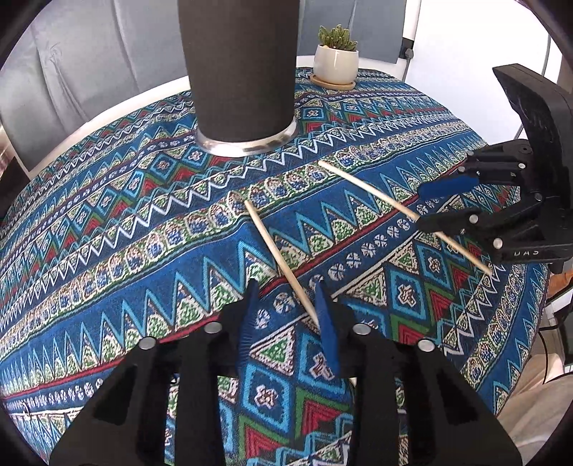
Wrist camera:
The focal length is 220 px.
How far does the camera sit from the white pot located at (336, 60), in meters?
0.270 meters.

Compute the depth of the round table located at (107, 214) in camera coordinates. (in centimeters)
16.1 centimeters.

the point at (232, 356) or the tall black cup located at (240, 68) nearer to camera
The point at (232, 356).

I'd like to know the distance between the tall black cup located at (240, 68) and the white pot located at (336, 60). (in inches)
9.3 inches.

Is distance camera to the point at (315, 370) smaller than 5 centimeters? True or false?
False.

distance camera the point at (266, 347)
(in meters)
0.113 meters.

